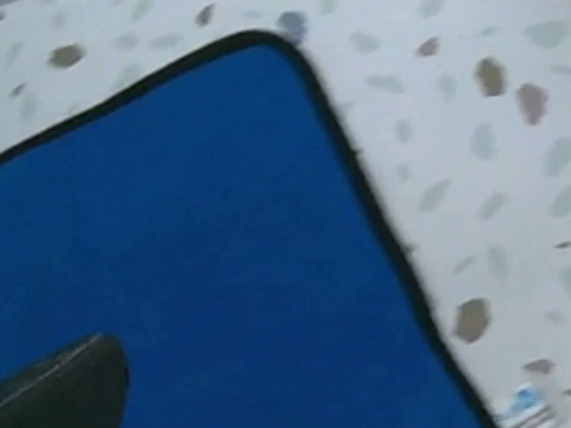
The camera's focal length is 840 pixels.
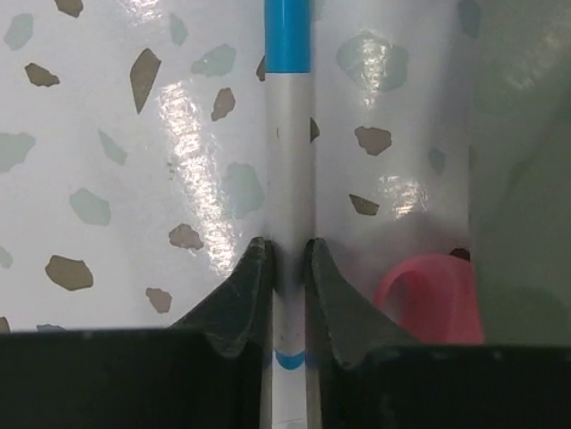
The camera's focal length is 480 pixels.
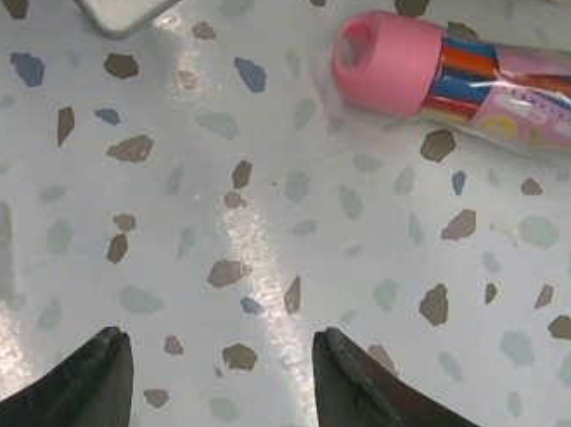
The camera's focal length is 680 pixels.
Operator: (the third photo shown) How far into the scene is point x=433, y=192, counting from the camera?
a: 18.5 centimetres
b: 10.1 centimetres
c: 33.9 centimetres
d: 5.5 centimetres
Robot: c: 33.9 centimetres
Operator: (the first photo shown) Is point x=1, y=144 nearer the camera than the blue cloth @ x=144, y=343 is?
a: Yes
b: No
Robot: b: No
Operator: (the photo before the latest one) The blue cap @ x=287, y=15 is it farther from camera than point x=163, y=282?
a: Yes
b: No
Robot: b: No
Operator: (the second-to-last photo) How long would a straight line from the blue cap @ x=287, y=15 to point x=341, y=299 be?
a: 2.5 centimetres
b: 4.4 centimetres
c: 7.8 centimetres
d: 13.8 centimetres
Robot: c: 7.8 centimetres
